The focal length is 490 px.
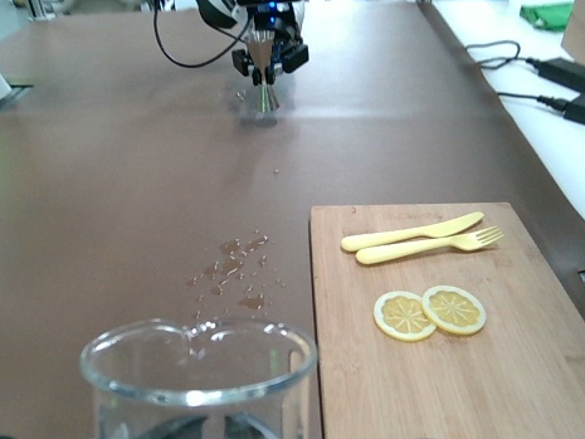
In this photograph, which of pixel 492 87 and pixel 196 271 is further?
pixel 492 87

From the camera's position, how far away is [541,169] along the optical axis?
27.43 inches

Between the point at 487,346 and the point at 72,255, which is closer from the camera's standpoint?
the point at 487,346

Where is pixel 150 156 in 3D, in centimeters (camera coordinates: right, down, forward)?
(-22.2, -9.8, 74.9)

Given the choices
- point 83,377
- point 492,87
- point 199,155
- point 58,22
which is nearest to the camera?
point 83,377

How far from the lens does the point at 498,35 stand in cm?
117.0

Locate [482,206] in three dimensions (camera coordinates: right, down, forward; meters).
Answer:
(0.225, -0.014, 0.598)

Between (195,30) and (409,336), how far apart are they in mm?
1104

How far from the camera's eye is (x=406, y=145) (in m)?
0.759

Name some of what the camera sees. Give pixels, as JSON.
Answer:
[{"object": "glass", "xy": [195, 420]}]

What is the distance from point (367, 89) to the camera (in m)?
0.933

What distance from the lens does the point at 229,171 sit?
0.708m

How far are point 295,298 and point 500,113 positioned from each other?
0.542m

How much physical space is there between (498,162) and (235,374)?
652 millimetres

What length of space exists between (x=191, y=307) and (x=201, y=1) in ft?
2.146

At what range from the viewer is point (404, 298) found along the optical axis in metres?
0.472

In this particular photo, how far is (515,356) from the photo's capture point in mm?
422

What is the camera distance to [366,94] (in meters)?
0.917
